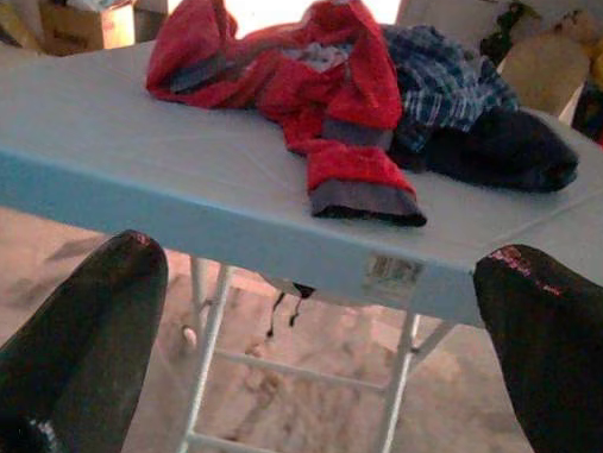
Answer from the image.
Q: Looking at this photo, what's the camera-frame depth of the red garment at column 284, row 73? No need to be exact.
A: Approximately 0.45 m.
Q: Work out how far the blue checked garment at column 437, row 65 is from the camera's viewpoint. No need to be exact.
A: I'd say 0.46 m.
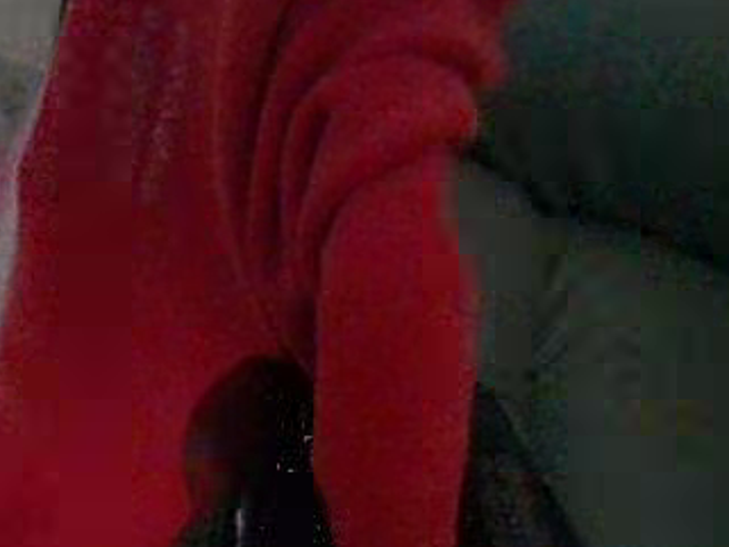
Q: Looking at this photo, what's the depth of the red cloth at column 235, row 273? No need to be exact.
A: Approximately 0.10 m.
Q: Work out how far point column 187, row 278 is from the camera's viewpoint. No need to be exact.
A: I'd say 0.11 m.
